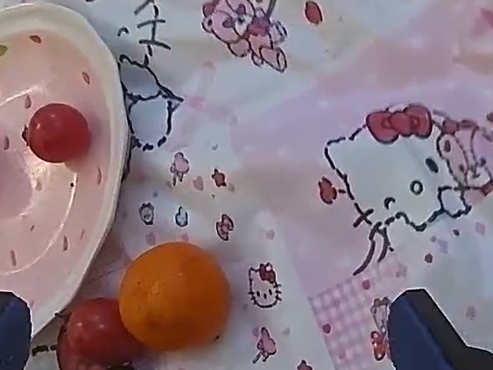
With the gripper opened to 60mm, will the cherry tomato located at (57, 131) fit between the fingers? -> Yes.
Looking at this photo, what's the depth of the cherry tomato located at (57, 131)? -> 25.8cm.
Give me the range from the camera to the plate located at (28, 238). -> 27.8cm.
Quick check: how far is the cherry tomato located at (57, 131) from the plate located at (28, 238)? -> 6.4cm.
